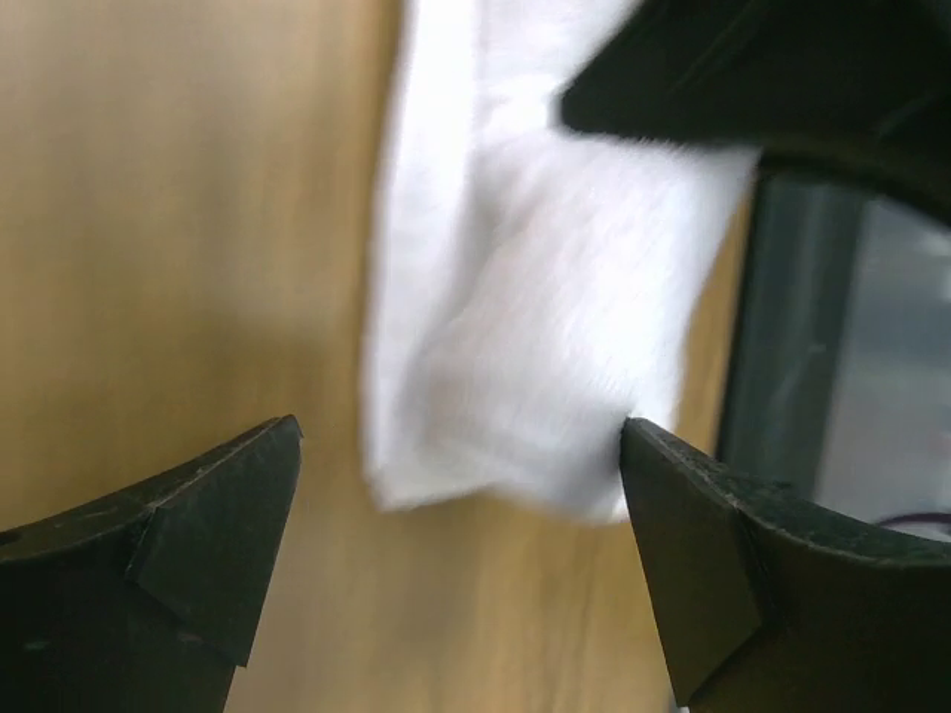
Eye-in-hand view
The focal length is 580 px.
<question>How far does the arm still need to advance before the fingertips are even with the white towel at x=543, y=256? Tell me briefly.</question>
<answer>5.0 centimetres ahead.</answer>
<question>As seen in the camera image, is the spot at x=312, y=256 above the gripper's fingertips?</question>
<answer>Yes.</answer>
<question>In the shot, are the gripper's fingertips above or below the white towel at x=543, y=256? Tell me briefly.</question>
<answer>In the shot, the gripper's fingertips are below the white towel at x=543, y=256.</answer>
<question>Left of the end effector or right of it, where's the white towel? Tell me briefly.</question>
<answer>Looks like right.</answer>
